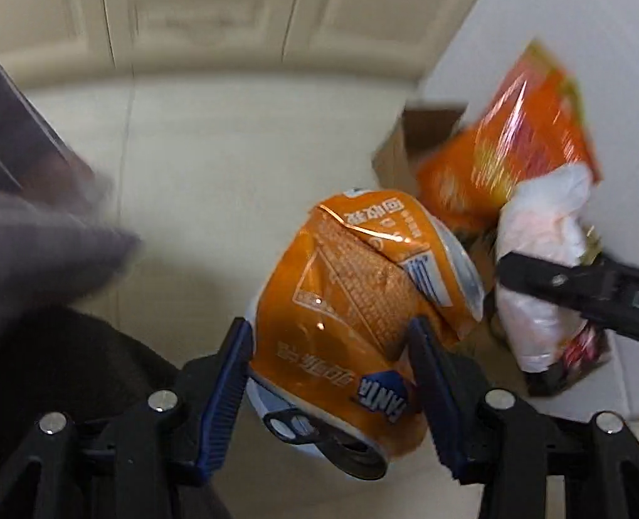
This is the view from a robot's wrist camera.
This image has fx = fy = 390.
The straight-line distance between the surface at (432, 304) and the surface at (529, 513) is 3 inches.
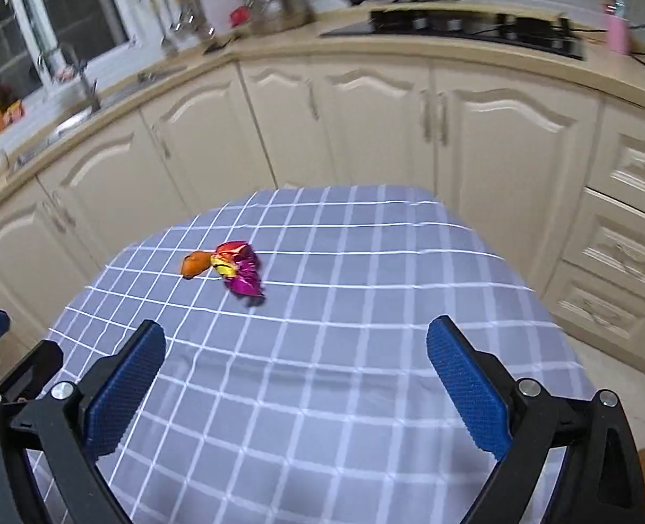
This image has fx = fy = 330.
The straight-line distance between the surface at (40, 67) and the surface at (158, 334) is 69 inches.
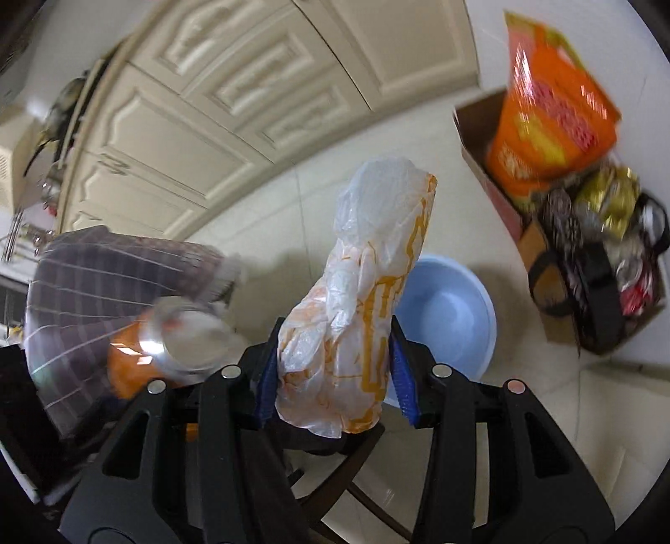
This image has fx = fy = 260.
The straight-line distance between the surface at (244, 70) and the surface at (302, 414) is 29 inches.
